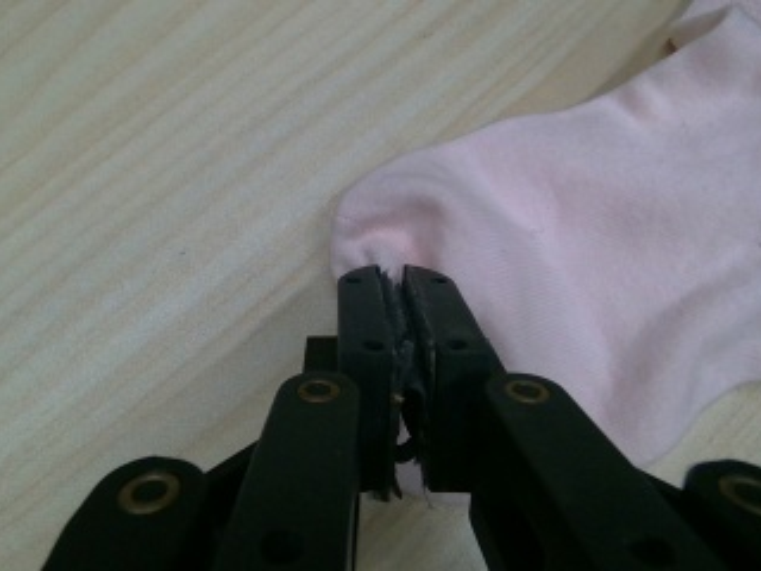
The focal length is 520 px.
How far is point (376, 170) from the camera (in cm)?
11.6
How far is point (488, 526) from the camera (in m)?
0.073
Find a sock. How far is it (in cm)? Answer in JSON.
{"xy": [617, 262], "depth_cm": 10.1}
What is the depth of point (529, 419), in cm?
6.6
